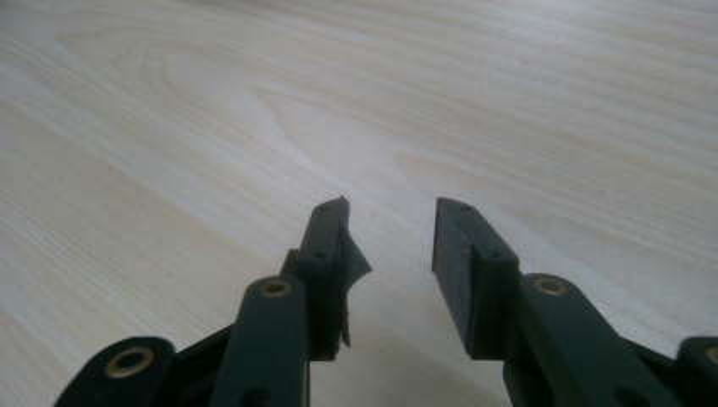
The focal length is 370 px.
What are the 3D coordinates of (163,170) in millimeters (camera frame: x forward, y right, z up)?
(173, -92, 16)

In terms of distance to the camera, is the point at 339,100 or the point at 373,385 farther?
the point at 339,100

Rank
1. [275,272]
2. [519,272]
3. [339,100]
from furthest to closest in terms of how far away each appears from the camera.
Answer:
1. [339,100]
2. [275,272]
3. [519,272]

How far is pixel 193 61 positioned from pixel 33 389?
0.164m

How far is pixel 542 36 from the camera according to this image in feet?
0.489

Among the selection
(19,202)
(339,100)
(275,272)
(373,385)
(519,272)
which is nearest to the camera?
(519,272)

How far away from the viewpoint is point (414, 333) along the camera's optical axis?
0.402 ft

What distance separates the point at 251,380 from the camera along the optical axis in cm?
5.0

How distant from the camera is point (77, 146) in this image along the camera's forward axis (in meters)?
0.192

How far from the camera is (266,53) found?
183mm

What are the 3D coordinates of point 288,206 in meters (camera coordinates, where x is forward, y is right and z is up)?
(0.151, -0.028, -0.001)

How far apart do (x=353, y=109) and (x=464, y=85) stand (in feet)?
0.155

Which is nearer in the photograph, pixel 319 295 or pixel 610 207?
pixel 319 295

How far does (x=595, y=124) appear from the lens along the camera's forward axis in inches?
5.18

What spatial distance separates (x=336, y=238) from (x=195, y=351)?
0.116ft

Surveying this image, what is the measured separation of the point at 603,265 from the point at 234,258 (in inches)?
5.19

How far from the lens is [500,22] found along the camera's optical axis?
156 mm

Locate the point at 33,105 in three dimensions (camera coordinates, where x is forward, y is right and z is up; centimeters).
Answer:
(21.2, -18.8, 5.7)

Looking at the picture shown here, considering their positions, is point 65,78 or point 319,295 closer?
point 319,295

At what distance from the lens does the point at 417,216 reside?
0.447 ft

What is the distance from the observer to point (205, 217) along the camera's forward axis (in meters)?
0.158

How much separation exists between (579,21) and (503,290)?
0.133 metres

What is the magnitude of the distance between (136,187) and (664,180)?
21.3 cm
